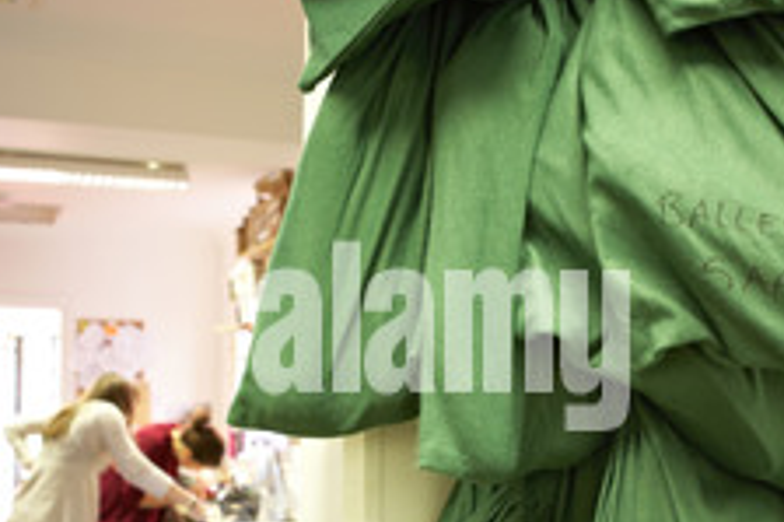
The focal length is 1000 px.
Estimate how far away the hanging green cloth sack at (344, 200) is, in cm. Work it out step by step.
Edges: (388, 29), (344, 436)
True span: about 28.1 cm
Apparent span = sqrt((388 - 344)^2 + (436 - 29)^2) = 409 px
Distance = focal length * true span / apparent span = 1000 * 28.1 / 409 = 68.7 cm
